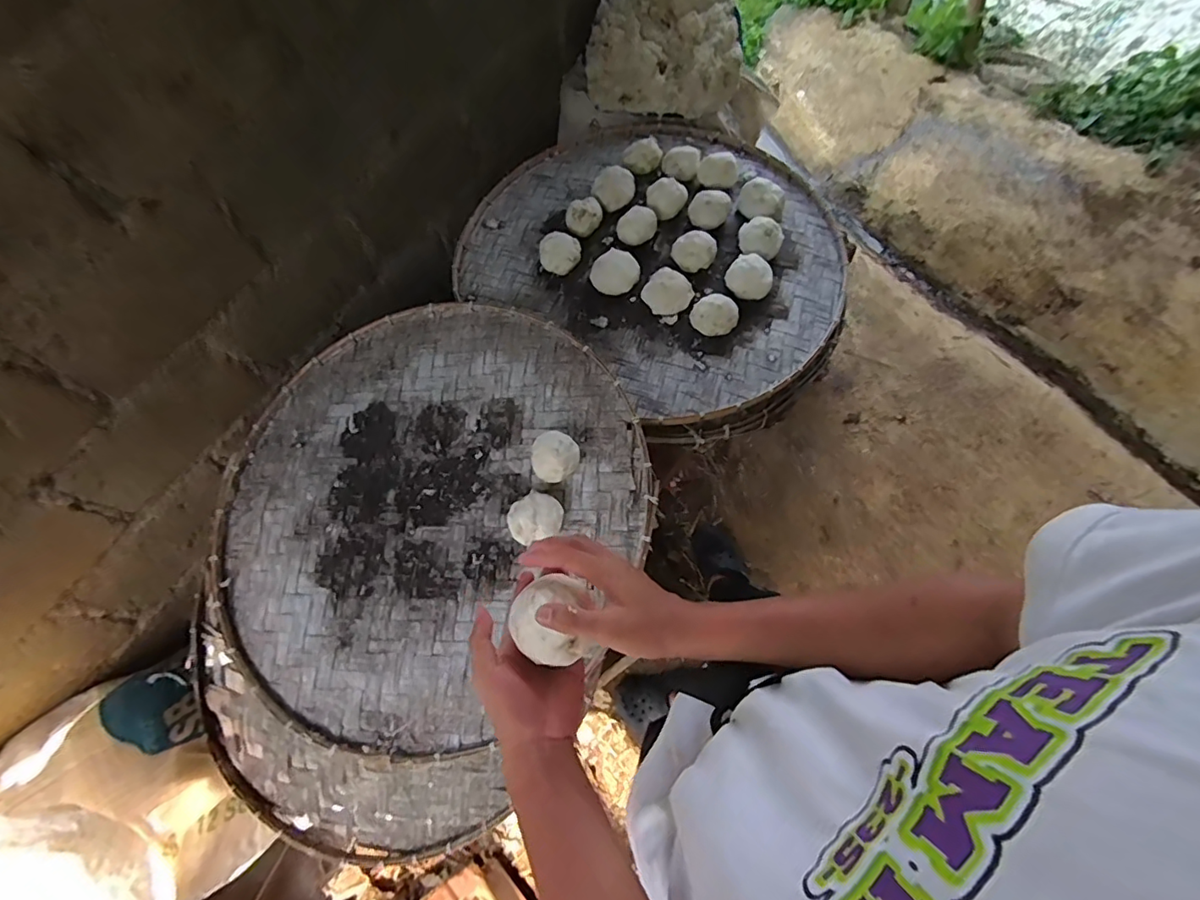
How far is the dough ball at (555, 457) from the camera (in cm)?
81.5
